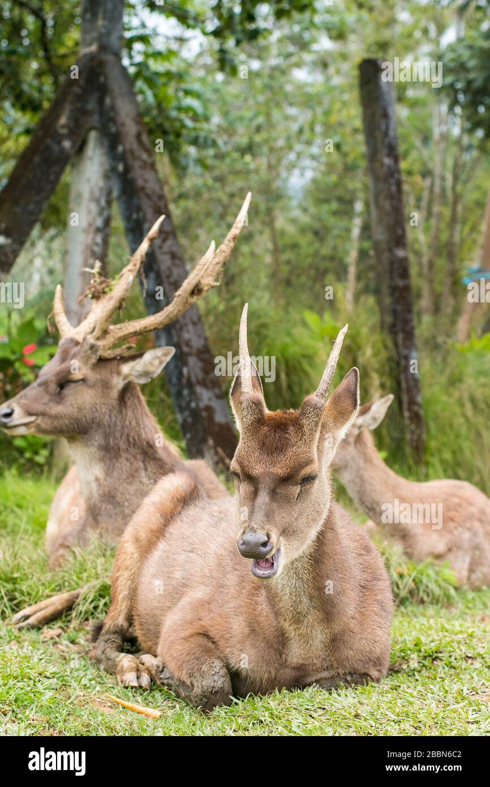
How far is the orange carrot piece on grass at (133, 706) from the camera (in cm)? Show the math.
Opposite edges: (105, 696), (161, 714)
Real span ~ 28.3 cm
Apparent span = sqrt((161 - 105)**2 + (714 - 696)**2) = 59 px
Focal length ~ 920 px
Depth = focal length * real span / apparent span = 920 * 28.3 / 59 = 441.3 cm
